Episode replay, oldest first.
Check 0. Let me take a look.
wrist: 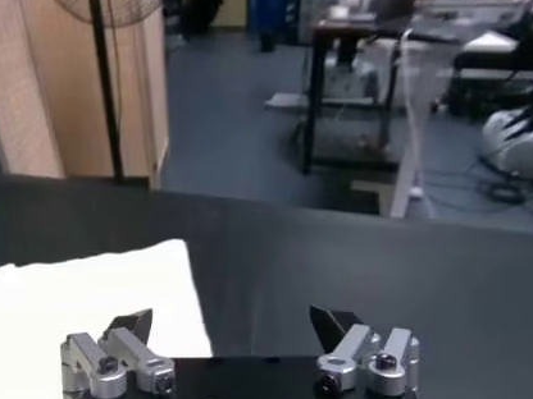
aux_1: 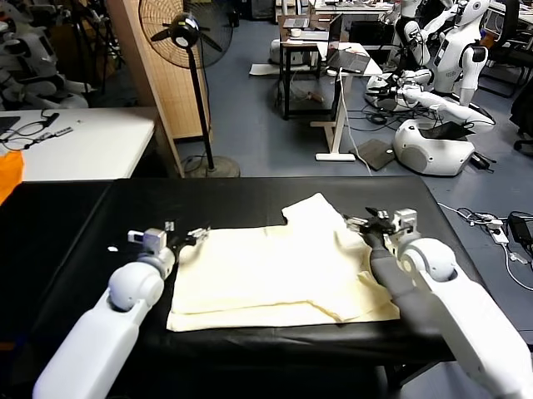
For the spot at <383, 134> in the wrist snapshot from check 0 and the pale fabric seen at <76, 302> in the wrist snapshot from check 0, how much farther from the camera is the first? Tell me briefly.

Roughly 266.2 centimeters.

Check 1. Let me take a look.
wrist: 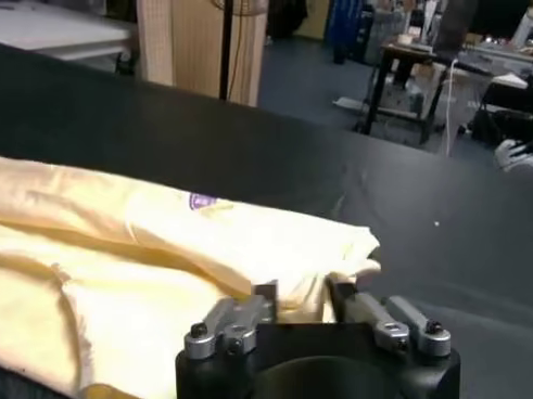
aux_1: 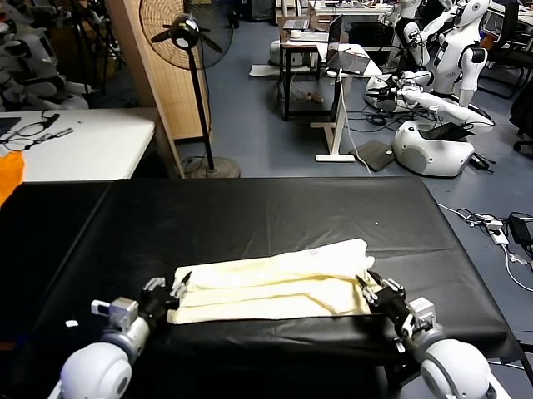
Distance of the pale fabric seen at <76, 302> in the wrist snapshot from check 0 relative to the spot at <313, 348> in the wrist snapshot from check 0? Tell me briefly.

My estimate is 17.5 centimeters.

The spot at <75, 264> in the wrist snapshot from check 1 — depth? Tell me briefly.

I'd say 26.6 centimeters.

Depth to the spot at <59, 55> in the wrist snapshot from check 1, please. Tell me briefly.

96.5 centimeters or so.

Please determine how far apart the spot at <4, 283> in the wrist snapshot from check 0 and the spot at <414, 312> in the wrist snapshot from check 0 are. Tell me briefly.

31.4 centimeters or so.

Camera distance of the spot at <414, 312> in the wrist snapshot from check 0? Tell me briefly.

Roughly 31.0 centimeters from the viewpoint.

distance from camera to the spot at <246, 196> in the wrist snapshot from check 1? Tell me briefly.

It's about 39.0 centimeters away.

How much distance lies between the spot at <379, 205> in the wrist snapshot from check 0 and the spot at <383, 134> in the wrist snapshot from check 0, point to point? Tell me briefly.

~102.1 centimeters

